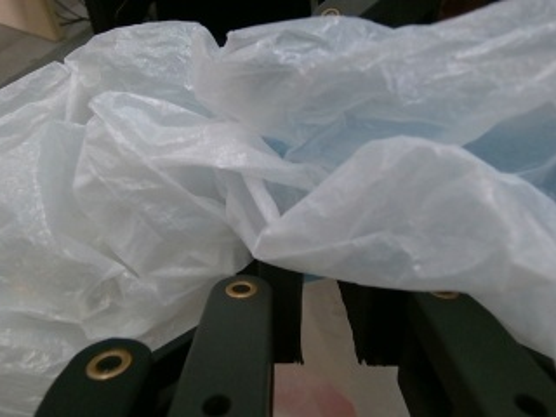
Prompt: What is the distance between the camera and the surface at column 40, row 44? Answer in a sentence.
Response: Judging by eye, the surface at column 40, row 44 is 1.74 m from the camera.

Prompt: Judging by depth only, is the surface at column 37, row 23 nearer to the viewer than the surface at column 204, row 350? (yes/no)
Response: no

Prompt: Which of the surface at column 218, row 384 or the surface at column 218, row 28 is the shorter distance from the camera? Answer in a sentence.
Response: Looking at the surface at column 218, row 384 and the surface at column 218, row 28, the camera sits closer to the surface at column 218, row 384.

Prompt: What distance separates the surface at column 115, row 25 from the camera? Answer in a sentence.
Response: Seen from the camera, the surface at column 115, row 25 lies at a depth of 1.47 m.

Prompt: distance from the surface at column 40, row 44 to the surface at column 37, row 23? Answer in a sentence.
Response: The direct distance between the surface at column 40, row 44 and the surface at column 37, row 23 works out to 0.10 m.

